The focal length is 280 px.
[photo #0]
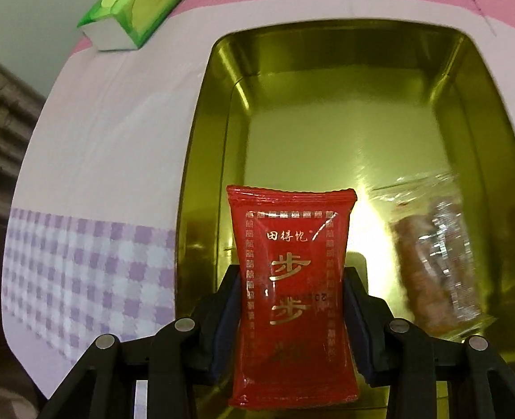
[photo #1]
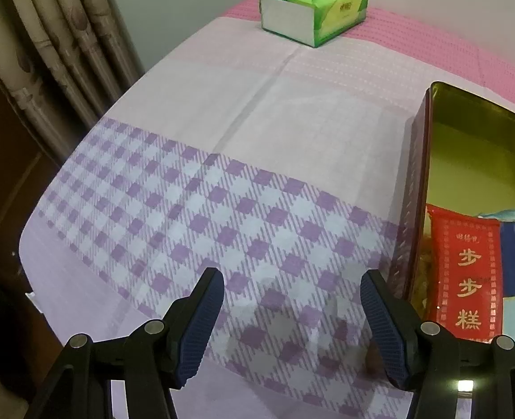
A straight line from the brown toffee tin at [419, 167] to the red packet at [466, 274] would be 3.0 inches long.
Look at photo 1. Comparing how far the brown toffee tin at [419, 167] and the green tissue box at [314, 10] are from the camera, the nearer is the brown toffee tin.
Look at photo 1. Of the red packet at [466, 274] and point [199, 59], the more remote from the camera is point [199, 59].
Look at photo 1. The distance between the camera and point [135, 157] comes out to 9.6 inches.
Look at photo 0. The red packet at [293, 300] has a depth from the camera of 4.1 inches.
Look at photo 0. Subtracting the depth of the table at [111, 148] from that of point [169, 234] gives -1.5 inches.
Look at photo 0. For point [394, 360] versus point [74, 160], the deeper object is point [74, 160].
